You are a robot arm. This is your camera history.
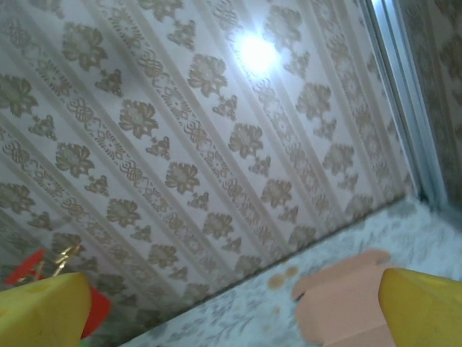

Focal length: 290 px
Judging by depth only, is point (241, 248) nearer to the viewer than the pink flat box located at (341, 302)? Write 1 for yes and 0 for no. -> 0
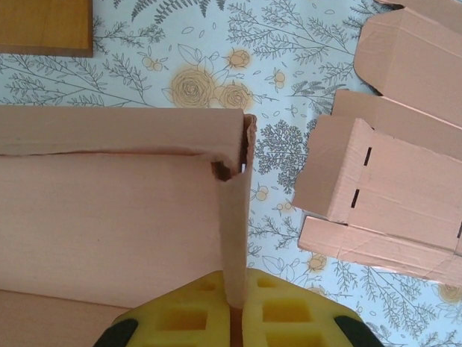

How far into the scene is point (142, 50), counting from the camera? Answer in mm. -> 269 millimeters
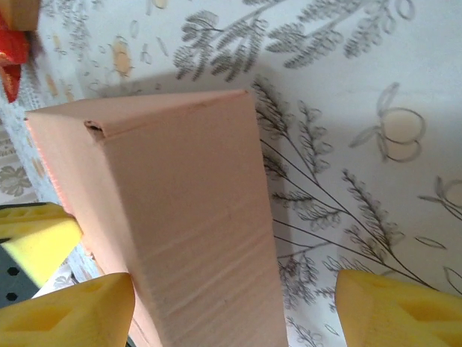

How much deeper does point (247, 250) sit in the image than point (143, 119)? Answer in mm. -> 29 millimeters
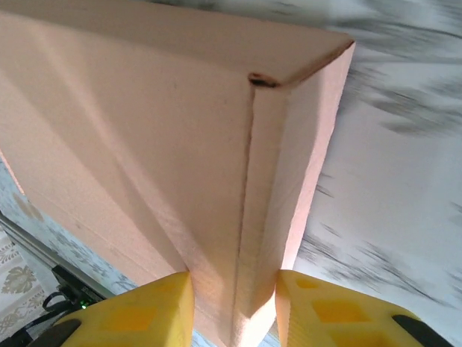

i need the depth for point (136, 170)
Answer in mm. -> 82 millimeters
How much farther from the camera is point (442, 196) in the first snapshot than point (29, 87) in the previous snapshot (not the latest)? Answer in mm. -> 278 millimeters
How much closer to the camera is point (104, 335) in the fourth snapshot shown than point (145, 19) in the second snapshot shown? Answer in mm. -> 212 millimeters
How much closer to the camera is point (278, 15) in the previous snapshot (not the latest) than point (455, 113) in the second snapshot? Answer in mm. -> 251 millimeters
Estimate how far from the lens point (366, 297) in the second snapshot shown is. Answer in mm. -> 312 millimeters
